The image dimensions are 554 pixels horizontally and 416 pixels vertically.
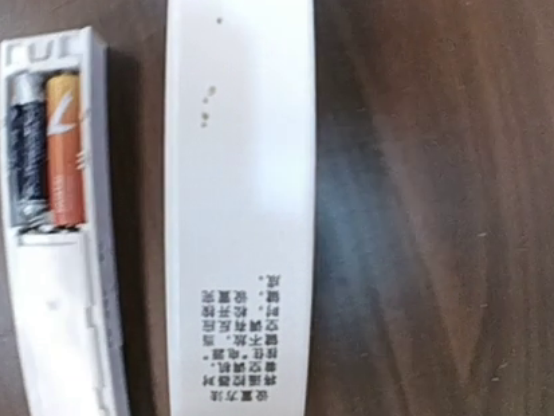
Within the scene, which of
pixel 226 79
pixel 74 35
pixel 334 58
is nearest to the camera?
pixel 226 79

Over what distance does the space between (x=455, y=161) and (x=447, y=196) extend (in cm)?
1.3

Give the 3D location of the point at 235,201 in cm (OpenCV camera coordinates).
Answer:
(-0.8, -0.1, 8.4)

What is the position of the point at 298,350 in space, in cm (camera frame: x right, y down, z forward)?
(0.5, 2.8, 8.8)

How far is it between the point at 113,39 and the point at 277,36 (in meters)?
0.080

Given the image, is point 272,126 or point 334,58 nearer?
point 272,126

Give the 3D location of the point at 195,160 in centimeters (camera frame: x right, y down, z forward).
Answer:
(-1.5, -0.9, 8.2)

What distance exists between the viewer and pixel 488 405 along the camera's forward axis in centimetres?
16.0

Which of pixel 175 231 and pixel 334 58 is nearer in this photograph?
pixel 175 231

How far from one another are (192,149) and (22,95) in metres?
0.069

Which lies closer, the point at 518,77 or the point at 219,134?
the point at 219,134

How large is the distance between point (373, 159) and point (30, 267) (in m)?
0.112

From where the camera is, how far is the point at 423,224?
152 millimetres

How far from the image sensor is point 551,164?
157 millimetres

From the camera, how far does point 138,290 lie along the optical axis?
0.469 ft

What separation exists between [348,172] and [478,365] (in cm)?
9.1

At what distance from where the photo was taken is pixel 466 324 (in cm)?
15.6

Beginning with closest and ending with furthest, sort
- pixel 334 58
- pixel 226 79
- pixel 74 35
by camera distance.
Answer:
pixel 226 79, pixel 74 35, pixel 334 58

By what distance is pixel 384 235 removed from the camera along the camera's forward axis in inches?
5.92

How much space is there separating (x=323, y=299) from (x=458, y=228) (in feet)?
0.177

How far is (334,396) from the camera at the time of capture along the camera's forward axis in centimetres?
15.3

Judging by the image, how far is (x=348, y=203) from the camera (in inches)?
5.84

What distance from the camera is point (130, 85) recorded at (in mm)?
139
